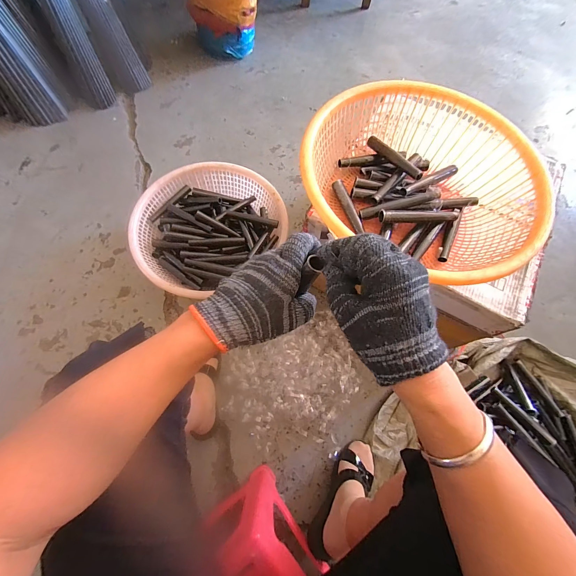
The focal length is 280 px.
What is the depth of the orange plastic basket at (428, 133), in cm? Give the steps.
Endpoints: (303, 187), (553, 187)
Real size ≈ 46.2 cm
Apparent size = 553 - 303 = 250 px
Distance from the camera = focal length · real size / apparent size = 280 · 46.2 / 250 = 51.7 cm
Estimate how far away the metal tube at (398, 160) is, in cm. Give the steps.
Endpoints: (367, 139), (421, 177)
Real size ≈ 12.9 cm
Apparent size = √((421 - 367)² + (177 - 139)²) = 66 px
Distance from the camera = focal length · real size / apparent size = 280 · 12.9 / 66 = 54.7 cm
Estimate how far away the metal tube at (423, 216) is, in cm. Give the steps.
Endpoints: (378, 216), (458, 216)
Real size ≈ 15.2 cm
Apparent size = 458 - 378 = 80 px
Distance from the camera = focal length · real size / apparent size = 280 · 15.2 / 80 = 53.2 cm
